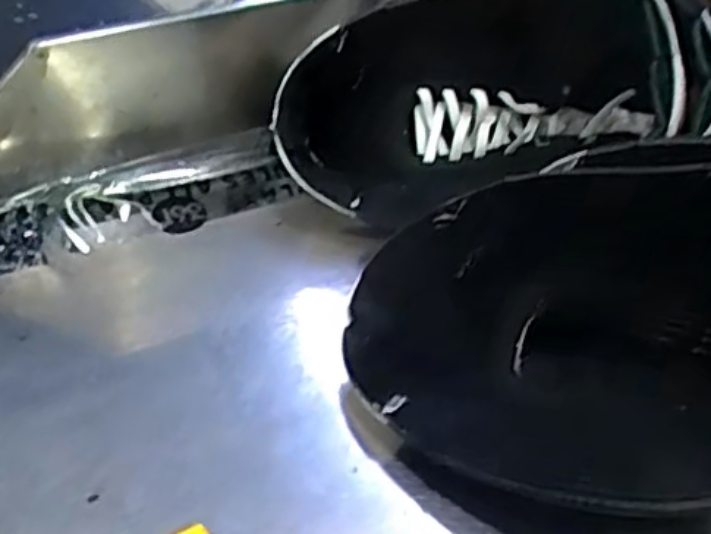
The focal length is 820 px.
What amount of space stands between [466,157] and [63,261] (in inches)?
10.02

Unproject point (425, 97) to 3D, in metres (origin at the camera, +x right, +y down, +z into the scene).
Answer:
(0.044, -0.107, 0.530)

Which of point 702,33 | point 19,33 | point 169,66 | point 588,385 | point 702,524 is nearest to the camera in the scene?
point 702,524

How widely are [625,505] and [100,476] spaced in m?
0.218

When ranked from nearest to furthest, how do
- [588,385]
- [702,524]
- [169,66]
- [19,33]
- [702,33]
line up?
1. [702,524]
2. [588,385]
3. [702,33]
4. [169,66]
5. [19,33]

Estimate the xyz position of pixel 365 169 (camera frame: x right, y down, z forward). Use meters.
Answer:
(0.006, -0.062, 0.527)

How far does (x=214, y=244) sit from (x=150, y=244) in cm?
4.0

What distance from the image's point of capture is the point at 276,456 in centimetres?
37.5

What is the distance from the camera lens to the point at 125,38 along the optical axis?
48.2 cm

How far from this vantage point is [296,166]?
0.491 meters

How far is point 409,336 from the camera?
1.308 feet

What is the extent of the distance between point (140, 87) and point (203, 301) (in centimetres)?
14.7

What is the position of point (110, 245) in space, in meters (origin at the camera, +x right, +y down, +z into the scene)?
(-0.151, -0.013, 0.505)

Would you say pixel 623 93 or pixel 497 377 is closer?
pixel 497 377

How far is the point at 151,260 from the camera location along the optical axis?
498 mm

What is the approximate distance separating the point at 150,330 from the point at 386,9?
23.9 cm

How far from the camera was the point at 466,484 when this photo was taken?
33.3cm

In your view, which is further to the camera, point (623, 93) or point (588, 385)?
point (623, 93)

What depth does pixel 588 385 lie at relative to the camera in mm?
374

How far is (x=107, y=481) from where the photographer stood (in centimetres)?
35.2

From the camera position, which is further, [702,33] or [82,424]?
[702,33]

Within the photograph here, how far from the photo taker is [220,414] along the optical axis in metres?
0.394

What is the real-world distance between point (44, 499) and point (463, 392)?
0.190 meters
